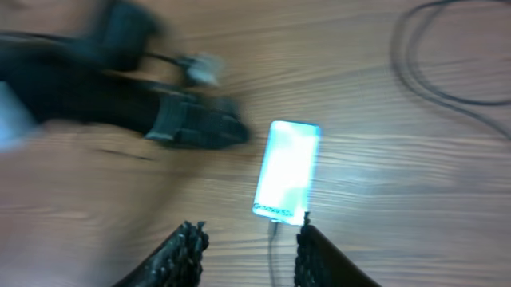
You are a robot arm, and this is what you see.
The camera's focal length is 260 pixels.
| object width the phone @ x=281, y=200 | 0.083 m. |
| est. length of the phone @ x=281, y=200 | 0.160 m. |
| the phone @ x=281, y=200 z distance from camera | 0.405 m. |
